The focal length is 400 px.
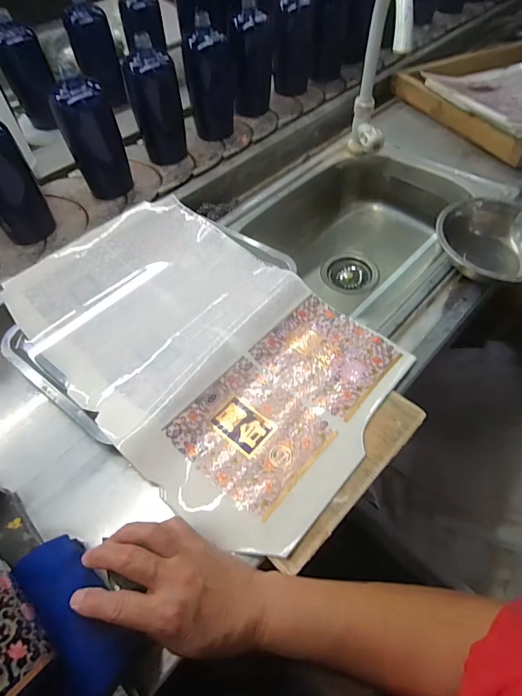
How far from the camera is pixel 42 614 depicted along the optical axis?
304mm

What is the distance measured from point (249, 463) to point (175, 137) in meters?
0.607

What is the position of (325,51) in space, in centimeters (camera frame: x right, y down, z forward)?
(14.5, -66.4, 88.8)

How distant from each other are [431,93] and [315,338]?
0.690m

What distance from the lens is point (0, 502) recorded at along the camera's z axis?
0.404m

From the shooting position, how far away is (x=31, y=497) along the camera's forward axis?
1.409ft

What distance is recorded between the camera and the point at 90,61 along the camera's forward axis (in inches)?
32.07

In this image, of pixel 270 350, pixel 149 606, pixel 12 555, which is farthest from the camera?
pixel 270 350

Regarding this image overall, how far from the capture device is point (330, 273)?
778mm

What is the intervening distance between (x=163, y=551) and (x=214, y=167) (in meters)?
0.629

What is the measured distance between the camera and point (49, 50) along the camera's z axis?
117.8 centimetres

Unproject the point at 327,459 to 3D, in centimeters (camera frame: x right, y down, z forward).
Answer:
(7.0, 11.6, 42.1)

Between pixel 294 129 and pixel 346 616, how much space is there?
2.588 feet

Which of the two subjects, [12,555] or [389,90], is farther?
[389,90]

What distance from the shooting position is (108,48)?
2.683ft

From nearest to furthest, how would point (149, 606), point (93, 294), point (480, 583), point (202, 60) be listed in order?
point (149, 606) < point (93, 294) < point (202, 60) < point (480, 583)

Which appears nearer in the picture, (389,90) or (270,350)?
(270,350)

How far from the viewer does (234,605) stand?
31.5cm

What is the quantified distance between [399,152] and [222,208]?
15.13 inches

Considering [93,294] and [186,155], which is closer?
[93,294]

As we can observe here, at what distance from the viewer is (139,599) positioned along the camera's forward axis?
0.994 feet

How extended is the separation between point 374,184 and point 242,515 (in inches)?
26.07

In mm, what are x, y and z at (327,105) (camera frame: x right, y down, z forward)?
(142, -515, 845)
